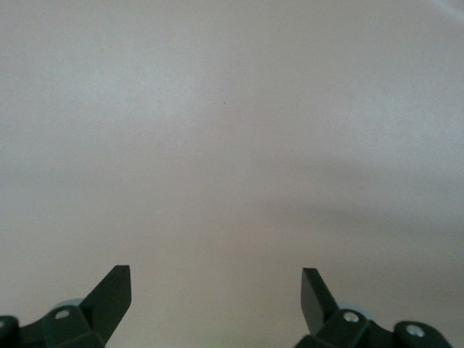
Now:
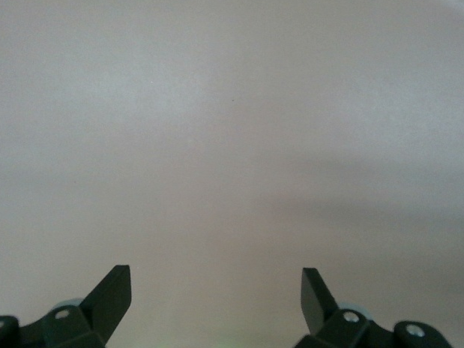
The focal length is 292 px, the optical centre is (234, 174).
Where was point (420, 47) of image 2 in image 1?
[415, 55]
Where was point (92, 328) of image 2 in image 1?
on the gripper
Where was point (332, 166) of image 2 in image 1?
[323, 172]
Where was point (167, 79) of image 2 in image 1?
[158, 80]
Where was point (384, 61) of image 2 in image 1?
[379, 68]
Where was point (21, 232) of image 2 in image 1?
[6, 231]
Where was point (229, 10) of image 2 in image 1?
[223, 11]
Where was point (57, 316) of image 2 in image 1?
on the gripper
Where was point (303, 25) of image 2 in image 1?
[297, 29]
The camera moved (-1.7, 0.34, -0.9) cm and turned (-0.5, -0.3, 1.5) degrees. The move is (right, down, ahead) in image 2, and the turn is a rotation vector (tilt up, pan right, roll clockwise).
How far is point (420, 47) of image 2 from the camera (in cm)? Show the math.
In image 1: (415, 55)
Lens distortion: small
With the camera's turn undone = (415, 55) rotated by (0.5, 0.3, -1.5) degrees = (415, 47)
Disparity in x = 415 - 420 = -5 px, too small to triangulate
Estimated depth ≈ 55.1 cm
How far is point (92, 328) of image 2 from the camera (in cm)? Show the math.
In image 1: it moves with the camera, so can't triangulate
Estimated depth ≈ 8.9 cm
